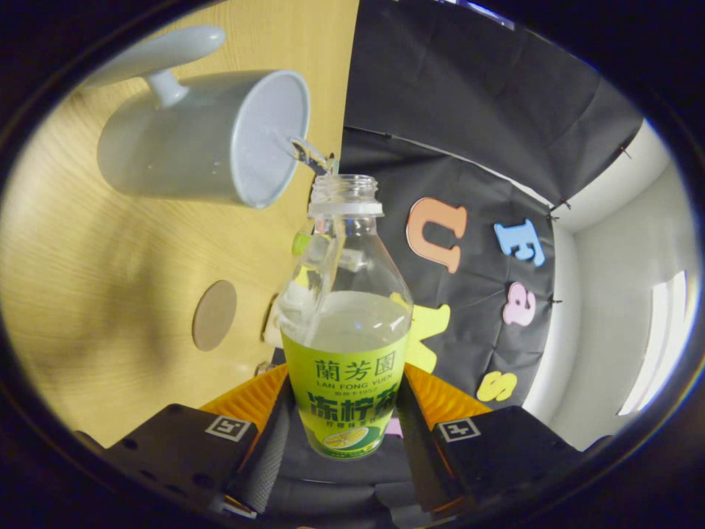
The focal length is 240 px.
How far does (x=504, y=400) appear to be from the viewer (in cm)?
85.5

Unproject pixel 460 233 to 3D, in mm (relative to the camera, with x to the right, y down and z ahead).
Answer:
(487, -163, 978)

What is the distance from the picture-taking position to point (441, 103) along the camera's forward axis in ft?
2.403

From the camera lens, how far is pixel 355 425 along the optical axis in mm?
98

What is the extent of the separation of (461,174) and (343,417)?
1.251 m

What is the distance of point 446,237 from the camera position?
37.98 inches

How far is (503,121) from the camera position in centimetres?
70.1

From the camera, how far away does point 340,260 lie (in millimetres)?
96

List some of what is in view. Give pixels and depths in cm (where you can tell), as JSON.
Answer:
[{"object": "round coaster", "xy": [214, 315]}, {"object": "bottle", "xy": [346, 324], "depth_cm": 8.8}, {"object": "wooden table", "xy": [93, 308]}, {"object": "cup", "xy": [202, 139]}]

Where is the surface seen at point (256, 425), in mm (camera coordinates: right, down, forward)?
(-37, 71, 64)

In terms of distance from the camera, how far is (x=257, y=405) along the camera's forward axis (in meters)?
0.083

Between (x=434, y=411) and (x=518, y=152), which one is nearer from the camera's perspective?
(x=434, y=411)

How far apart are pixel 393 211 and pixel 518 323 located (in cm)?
89.6

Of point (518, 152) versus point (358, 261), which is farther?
point (518, 152)

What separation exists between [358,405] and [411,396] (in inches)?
1.06

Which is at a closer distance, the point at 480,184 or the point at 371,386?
the point at 371,386

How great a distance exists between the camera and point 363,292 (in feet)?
0.305
